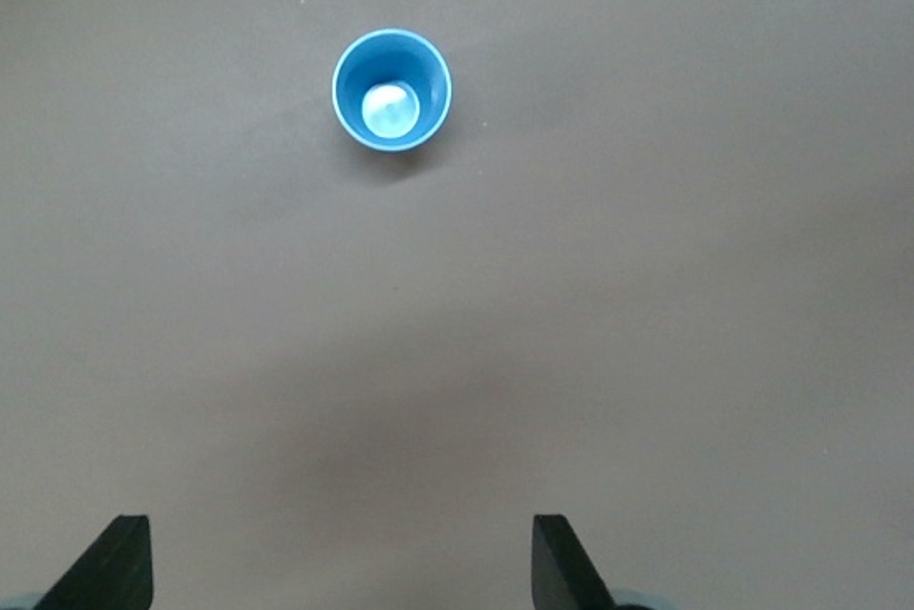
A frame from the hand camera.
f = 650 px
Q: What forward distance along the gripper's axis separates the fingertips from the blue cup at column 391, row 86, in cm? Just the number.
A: 38
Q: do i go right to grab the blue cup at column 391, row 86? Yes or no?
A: yes
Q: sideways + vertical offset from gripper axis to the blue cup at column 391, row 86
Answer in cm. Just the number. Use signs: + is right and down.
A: 2, -19
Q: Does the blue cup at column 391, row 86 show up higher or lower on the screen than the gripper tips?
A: higher
